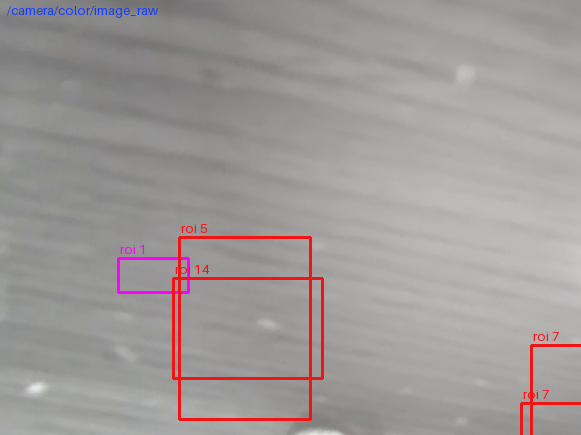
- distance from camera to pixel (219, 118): 6cm
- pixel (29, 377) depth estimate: 9cm
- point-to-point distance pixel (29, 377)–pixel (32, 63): 4cm
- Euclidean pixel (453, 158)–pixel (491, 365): 3cm
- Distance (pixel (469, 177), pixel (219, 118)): 3cm
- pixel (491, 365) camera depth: 7cm
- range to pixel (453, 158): 6cm
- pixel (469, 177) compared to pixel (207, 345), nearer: Pixel (469, 177)
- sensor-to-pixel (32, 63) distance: 6cm
